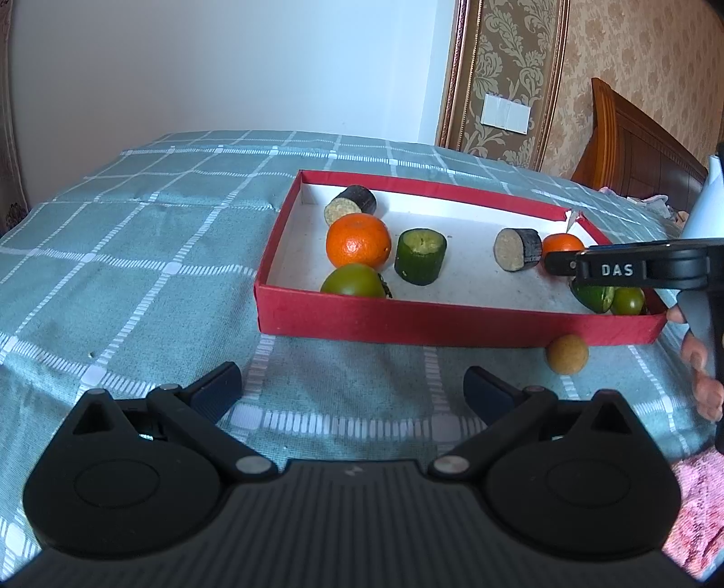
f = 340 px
If you measured straight from the point at (564, 380) to the teal checked bedspread located at (136, 254) with a ruler, what would you get in cm? Roughly is fine.
Answer: 32
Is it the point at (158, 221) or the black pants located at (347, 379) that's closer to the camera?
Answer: not in the image
Estimate, in the real 3D scene, the distance from the point at (78, 192) to the point at (497, 130). [cm] Roughly is fine.
Answer: 98
